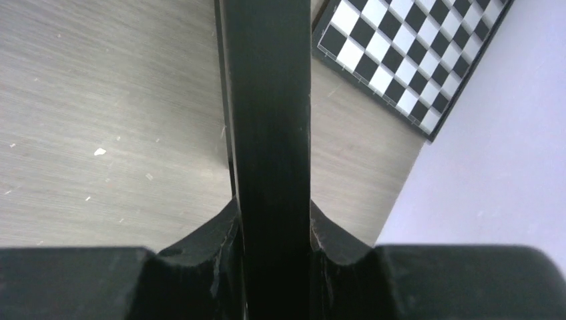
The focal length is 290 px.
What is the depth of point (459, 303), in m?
0.030
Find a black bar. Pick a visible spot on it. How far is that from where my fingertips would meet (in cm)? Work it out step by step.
Where the fingertips would meet: at (273, 198), depth ≈ 14.9 cm
Black bar: at (265, 26), depth ≈ 7.1 cm
Ahead = object depth − fingertip depth = 7.1 − 14.9 = -7.8 cm
Right of the fingertips ≈ 0.0 cm
Down from the fingertips ≈ -5.2 cm
Total distance = √(ahead² + right² + down²) = √((-7.8)² + 0.0² + (-5.2)²) = 9.4 cm
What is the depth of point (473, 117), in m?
0.522
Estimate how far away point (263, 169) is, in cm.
8.3
